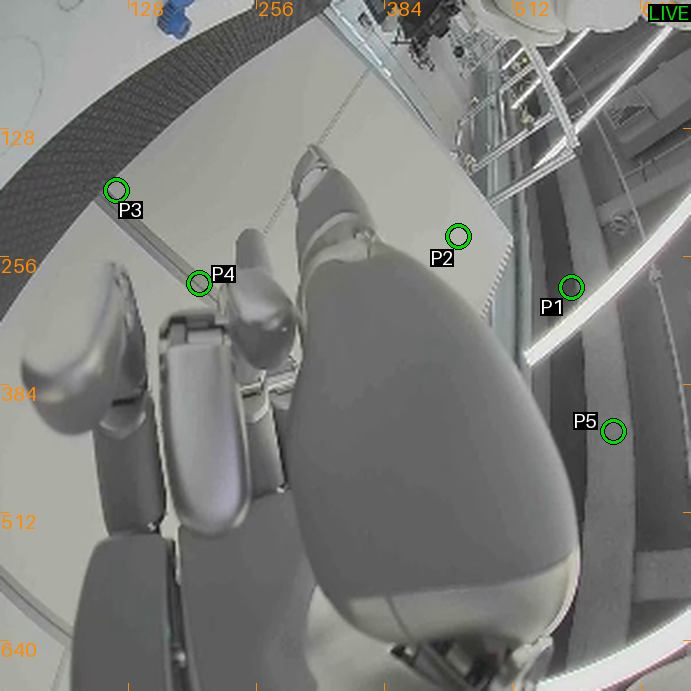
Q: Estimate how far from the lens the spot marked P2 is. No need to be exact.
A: 1.3 m.
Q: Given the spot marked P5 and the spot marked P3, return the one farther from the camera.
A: The spot marked P5.
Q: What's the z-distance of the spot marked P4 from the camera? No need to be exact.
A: 0.8 m.
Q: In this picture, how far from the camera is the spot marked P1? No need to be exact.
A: 2.4 m.
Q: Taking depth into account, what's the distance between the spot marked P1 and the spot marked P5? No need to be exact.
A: 1.1 m.
